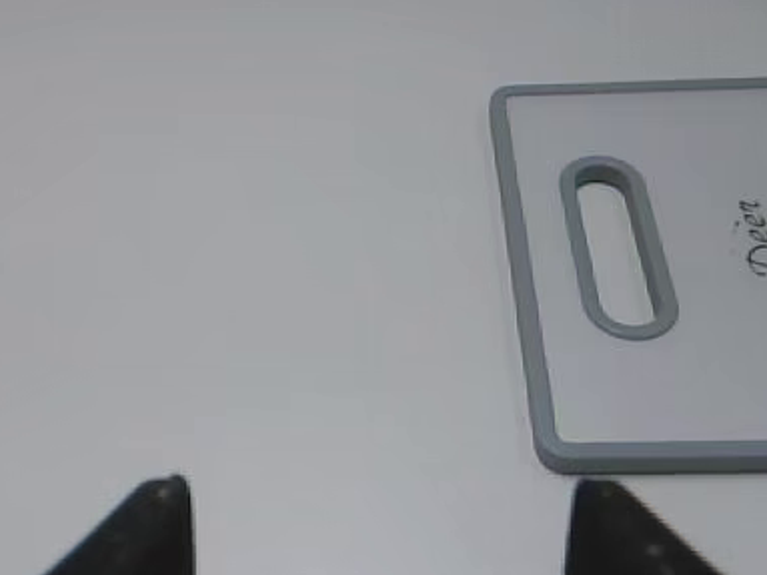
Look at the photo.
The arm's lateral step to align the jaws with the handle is 12 cm to the right.
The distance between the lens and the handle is 47 cm.
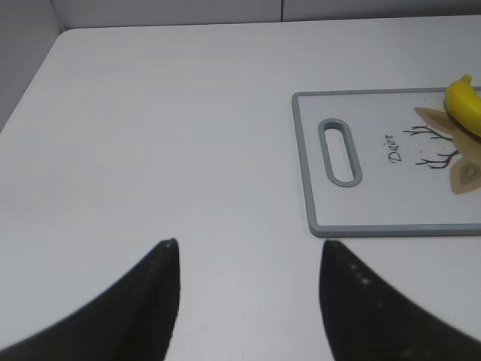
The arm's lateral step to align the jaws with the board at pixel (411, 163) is 19 cm to the right.
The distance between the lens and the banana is 45 cm.
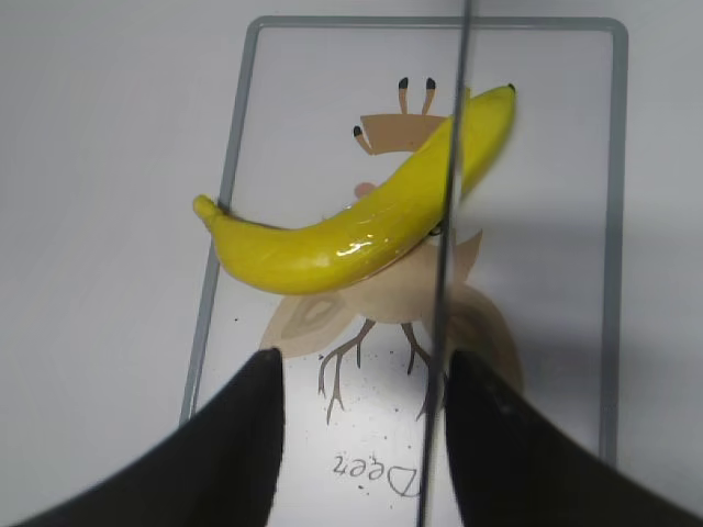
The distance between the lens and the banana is 26 cm.
